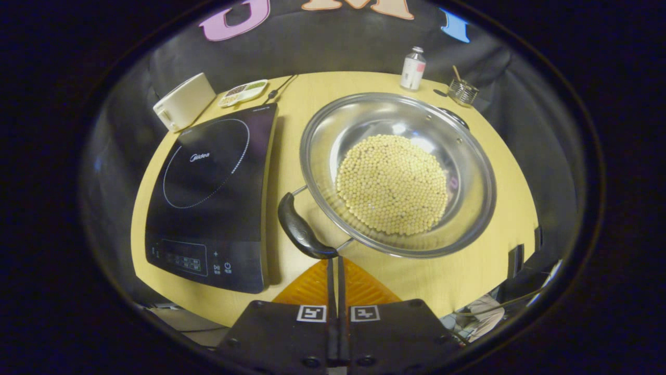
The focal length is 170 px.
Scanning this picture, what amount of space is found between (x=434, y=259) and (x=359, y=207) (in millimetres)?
138

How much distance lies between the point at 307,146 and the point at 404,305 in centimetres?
19.9

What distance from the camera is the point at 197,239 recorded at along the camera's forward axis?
150mm

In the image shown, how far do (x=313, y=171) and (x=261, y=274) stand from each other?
14.2 centimetres

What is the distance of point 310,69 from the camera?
1.412 feet

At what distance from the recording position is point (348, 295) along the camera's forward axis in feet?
0.272

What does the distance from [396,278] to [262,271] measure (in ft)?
0.524

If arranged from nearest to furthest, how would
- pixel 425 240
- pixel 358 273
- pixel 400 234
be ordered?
pixel 358 273 → pixel 425 240 → pixel 400 234

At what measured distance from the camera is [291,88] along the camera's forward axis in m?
0.389

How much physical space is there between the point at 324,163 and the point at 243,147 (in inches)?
4.95

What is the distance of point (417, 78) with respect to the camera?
1.081 ft

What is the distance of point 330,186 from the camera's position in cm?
22.3

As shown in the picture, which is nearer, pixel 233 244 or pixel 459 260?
pixel 233 244

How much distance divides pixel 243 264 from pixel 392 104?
338mm

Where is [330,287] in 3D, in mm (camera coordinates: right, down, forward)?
(-2, 71, 91)

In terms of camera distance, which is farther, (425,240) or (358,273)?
(425,240)

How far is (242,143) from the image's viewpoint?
0.217 m

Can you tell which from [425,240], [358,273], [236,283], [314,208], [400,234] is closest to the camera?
[358,273]

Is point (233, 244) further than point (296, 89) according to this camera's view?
No

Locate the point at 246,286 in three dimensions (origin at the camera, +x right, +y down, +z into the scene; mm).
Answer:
(-94, 115, 131)

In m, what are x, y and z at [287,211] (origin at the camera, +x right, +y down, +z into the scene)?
(-0.042, 0.020, 0.143)

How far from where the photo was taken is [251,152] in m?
0.210

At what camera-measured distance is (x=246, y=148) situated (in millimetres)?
213
